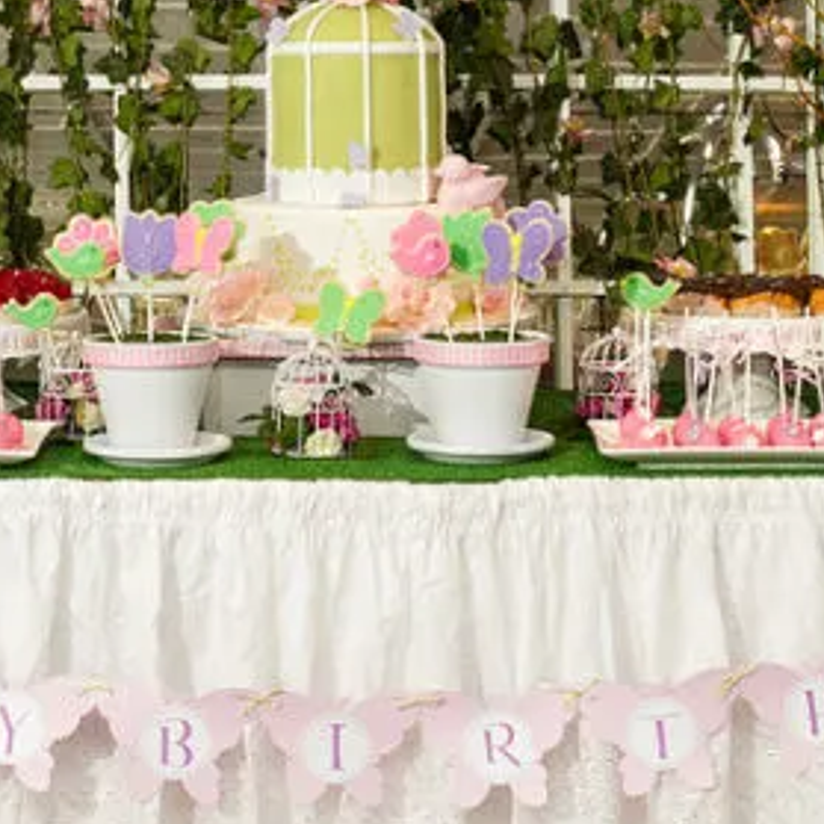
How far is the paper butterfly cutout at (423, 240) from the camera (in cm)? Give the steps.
Edges: (420, 209), (420, 279)
Real span ≈ 9.6 cm
Apparent span = 279 - 209 = 70 px
Focal length ≈ 1950 px
Distance from the camera = focal length × real span / apparent span = 1950 × 9.6 / 70 = 267.4 cm
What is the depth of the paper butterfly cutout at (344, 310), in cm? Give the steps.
Edges: (317, 304), (382, 316)
Real span ≈ 9.1 cm
Apparent span = √((382 - 317)² + (316 - 304)²) = 66 px
Distance from the camera = focal length × real span / apparent span = 1950 × 9.1 / 66 = 268.9 cm
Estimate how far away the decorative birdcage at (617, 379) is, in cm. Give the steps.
Edges: (616, 327), (616, 418)
Real span ≈ 14.2 cm
Apparent span = 418 - 327 = 91 px
Distance from the camera = focal length × real span / apparent span = 1950 × 14.2 / 91 = 304.3 cm
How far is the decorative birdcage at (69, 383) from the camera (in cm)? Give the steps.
Edges: (54, 331), (72, 437)
Real span ≈ 16.4 cm
Apparent span = √((72 - 54)² + (437 - 331)²) = 108 px
Distance from the camera = focal length × real span / apparent span = 1950 × 16.4 / 108 = 296.1 cm
